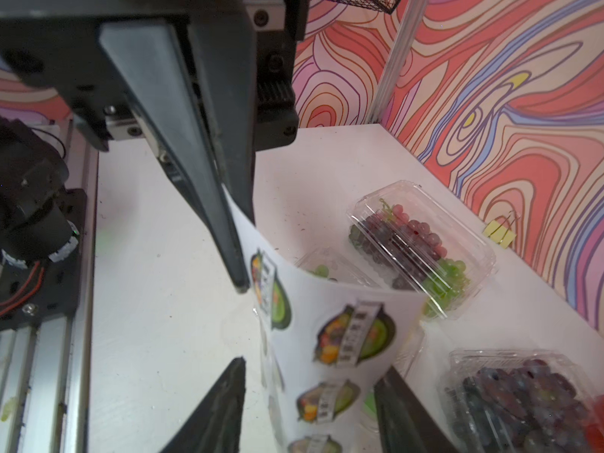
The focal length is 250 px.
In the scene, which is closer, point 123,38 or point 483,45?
point 123,38

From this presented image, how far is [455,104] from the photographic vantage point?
609 mm

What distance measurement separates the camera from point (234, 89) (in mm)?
88

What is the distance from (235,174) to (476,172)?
0.681 meters

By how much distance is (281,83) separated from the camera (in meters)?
0.140

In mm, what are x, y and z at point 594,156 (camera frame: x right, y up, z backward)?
(505, 112, -417)

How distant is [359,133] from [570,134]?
0.439 meters

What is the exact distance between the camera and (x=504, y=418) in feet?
0.818

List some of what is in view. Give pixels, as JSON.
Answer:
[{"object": "sheet", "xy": [353, 332]}]

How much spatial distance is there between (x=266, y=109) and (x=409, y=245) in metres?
0.321

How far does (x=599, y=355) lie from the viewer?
0.395 m

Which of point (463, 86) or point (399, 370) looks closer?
point (399, 370)

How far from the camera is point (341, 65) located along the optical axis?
67.9 centimetres

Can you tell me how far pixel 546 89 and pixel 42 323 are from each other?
835 mm

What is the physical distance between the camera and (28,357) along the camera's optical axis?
0.893 feet

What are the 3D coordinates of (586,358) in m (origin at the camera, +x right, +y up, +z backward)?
(0.455, -0.197, -0.387)

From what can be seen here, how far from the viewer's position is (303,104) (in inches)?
28.16

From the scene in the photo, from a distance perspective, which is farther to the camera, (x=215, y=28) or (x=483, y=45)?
(x=483, y=45)
